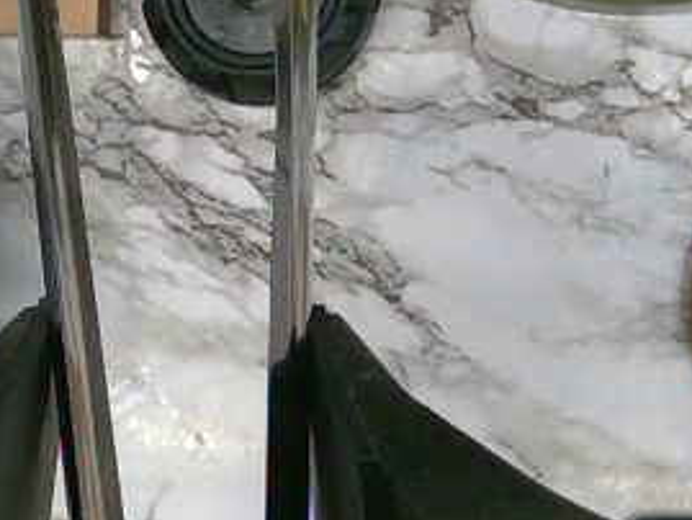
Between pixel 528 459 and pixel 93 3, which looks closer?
pixel 93 3

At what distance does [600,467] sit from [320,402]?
18.3 cm

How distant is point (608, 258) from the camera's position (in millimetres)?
272

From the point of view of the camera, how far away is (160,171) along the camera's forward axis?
0.27m

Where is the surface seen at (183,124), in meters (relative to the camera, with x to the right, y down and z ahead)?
(-0.045, -0.037, 0.272)

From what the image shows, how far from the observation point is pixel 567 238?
0.893 feet

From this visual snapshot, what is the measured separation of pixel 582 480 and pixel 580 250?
0.203 feet

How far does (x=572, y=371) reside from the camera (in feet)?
0.91

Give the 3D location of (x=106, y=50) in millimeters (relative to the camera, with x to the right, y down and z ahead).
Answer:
(-66, -58, 270)

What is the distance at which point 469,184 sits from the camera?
0.27 meters

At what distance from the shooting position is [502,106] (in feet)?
0.88

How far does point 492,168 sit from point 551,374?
0.06 meters

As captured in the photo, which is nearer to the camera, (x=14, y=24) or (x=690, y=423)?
(x=14, y=24)

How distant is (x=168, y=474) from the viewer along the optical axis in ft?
0.94

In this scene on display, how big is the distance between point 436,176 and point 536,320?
4.7 cm

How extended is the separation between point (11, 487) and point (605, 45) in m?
0.21

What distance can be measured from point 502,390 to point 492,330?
0.02 meters

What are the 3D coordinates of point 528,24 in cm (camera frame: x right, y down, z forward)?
(4.7, -6.1, 26.4)

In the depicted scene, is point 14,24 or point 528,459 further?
point 528,459

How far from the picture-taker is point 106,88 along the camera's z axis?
10.68 inches

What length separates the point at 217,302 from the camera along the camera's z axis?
279 mm
